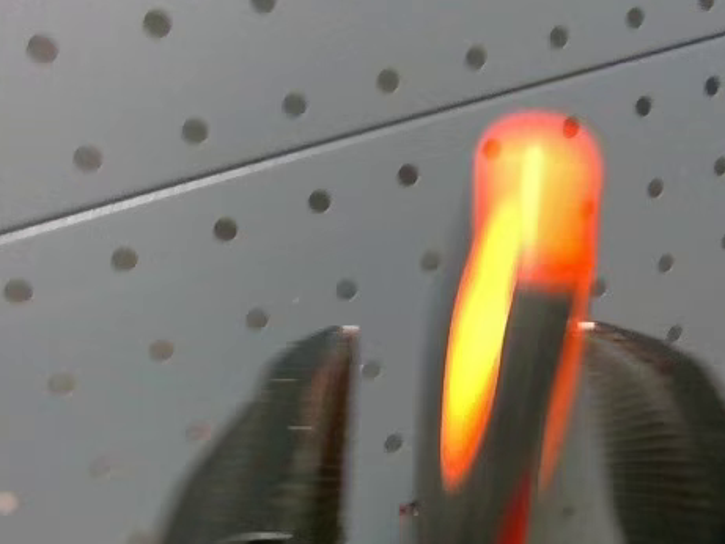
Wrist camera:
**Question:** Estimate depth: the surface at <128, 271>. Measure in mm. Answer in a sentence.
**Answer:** The picture puts the surface at <128, 271> at a depth of 146 millimeters.

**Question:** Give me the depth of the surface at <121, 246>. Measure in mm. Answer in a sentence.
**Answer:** From where the picture was taken, the surface at <121, 246> is about 144 millimeters away.

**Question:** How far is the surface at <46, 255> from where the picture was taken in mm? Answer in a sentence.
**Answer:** The picture puts the surface at <46, 255> at a depth of 141 millimeters.

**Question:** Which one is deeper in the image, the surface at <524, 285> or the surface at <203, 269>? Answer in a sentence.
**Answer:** Of the surface at <203, 269> and the surface at <524, 285>, the more remote from the camera is the surface at <203, 269>.

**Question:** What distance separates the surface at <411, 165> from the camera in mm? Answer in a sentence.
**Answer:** The distance from the camera to the surface at <411, 165> is 155 millimeters.

